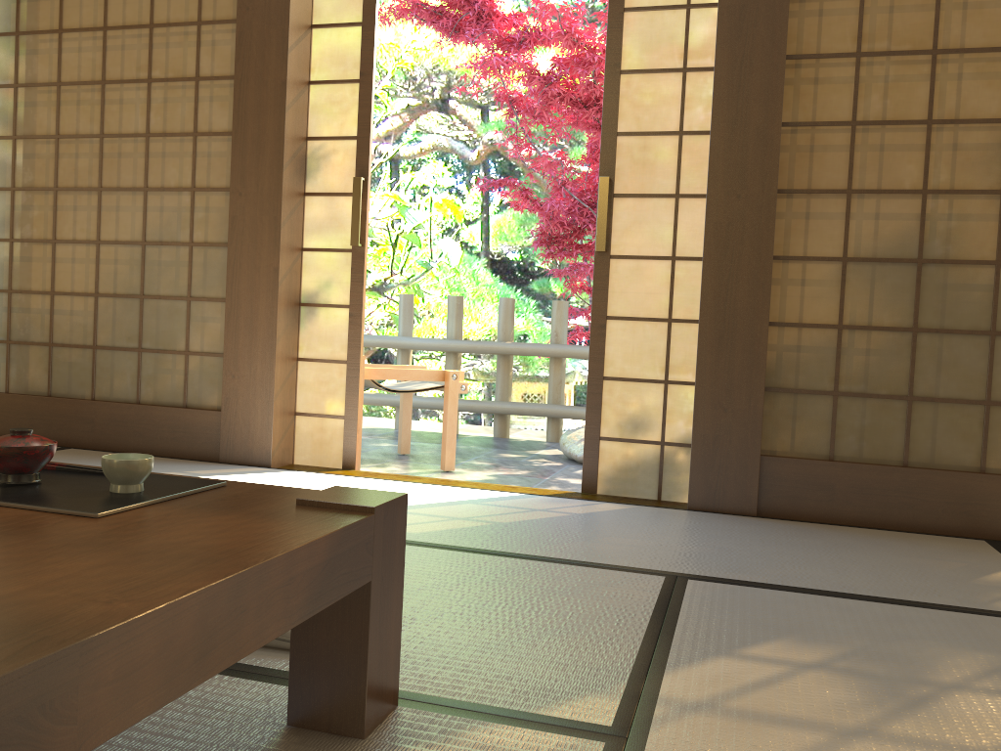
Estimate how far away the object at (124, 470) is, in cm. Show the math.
Opposite edges: (101, 465), (153, 465)
Physical size: about 7.9 cm
Apparent size = 153 - 101 = 52 px
Focal length: about 870 px
Depth = focal length * physical size / apparent size = 870 * 7.9 / 52 = 132.2 cm
